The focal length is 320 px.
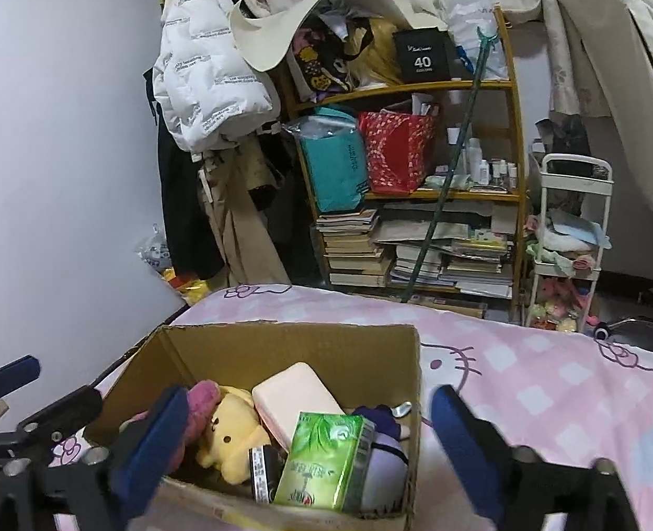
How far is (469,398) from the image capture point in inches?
10.92

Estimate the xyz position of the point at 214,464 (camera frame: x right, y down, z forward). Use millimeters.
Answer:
(-94, 167, 224)

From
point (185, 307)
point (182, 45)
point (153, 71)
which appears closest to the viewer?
point (182, 45)

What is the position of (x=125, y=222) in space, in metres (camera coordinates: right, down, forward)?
(-0.753, -0.181, 1.045)

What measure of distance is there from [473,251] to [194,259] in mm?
929

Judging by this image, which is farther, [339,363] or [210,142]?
[210,142]

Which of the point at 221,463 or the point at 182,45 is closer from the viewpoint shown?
the point at 221,463

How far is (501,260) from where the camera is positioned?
920 millimetres

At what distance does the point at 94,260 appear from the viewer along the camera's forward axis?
3.146 feet

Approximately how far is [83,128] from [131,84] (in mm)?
274

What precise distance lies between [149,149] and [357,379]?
4.031 ft

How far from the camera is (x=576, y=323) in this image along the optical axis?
740 mm

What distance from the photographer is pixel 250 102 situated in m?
0.693

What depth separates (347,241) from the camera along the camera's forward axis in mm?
1077

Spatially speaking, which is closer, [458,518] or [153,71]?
[458,518]

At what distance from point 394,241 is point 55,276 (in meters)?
1.182

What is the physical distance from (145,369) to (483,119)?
1127 millimetres

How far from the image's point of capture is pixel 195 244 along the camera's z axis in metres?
1.050

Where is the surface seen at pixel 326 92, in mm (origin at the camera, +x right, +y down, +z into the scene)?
(6, -533, 896)

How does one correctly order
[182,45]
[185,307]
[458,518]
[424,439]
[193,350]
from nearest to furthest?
[458,518] < [424,439] < [193,350] < [182,45] < [185,307]

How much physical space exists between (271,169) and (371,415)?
1025 millimetres

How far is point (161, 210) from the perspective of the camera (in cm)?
115.9

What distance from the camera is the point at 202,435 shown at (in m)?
0.243
